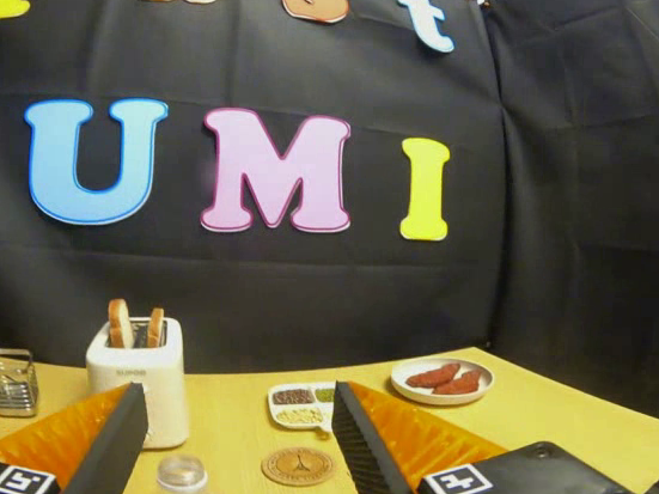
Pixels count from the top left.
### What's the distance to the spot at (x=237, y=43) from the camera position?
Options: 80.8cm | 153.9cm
80.8cm

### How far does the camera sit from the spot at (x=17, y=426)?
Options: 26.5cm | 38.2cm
38.2cm

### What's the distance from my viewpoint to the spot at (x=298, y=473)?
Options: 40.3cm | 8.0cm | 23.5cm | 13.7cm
40.3cm

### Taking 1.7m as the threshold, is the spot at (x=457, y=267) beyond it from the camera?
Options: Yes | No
No

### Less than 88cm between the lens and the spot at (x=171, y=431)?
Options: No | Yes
Yes

